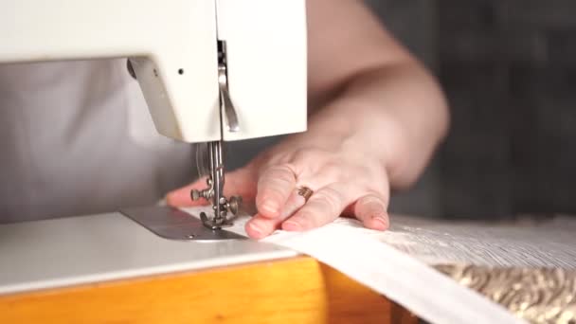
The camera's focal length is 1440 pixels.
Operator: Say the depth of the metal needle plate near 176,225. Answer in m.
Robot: It's roughly 0.807 m from the lens.
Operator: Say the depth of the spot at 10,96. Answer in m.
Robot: It's roughly 1.058 m from the lens.
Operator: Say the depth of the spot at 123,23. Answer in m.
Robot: It's roughly 0.731 m from the lens.
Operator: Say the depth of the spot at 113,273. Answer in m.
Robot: It's roughly 0.695 m from the lens.
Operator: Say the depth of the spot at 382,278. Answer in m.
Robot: It's roughly 0.696 m from the lens.
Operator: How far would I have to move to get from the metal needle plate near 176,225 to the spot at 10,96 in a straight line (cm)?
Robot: approx 29.9 cm
